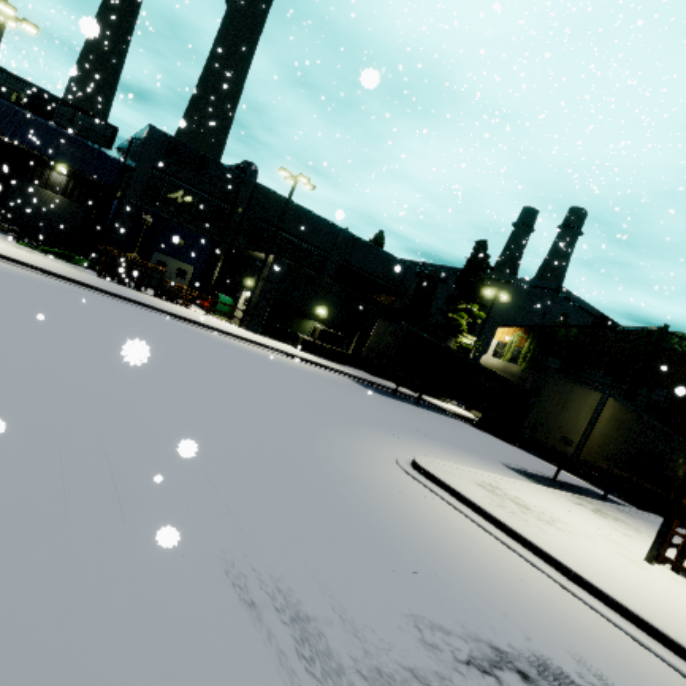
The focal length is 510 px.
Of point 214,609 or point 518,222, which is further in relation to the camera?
point 518,222

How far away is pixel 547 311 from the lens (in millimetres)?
57868

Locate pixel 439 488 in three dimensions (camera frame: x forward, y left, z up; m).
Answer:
(11.94, -2.28, -3.49)

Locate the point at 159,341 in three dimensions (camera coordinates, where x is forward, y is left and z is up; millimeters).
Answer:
(16952, 6200, 6)

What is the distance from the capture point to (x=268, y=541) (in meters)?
6.09

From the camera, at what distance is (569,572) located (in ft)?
29.9

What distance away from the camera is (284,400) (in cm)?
1558

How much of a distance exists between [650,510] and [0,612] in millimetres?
30566

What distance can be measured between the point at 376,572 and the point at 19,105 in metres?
45.2

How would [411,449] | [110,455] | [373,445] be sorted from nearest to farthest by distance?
[110,455]
[373,445]
[411,449]

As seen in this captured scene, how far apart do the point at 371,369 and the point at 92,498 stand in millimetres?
31525

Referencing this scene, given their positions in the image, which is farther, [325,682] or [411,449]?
[411,449]

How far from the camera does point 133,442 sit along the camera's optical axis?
7.47 meters

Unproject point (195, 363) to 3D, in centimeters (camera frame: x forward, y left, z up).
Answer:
(1566, 460, -68)

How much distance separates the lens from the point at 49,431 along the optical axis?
6.69 metres

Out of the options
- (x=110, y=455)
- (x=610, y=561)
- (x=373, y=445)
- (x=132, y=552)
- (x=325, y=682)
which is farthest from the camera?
(x=373, y=445)

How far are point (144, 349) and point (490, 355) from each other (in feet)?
139

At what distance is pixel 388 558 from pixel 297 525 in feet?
4.57

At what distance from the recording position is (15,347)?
32.1 ft

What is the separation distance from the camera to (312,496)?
27.0 ft

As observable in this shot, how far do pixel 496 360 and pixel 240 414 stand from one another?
33.4 meters

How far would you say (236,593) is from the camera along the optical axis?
188 inches

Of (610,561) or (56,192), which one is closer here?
(610,561)
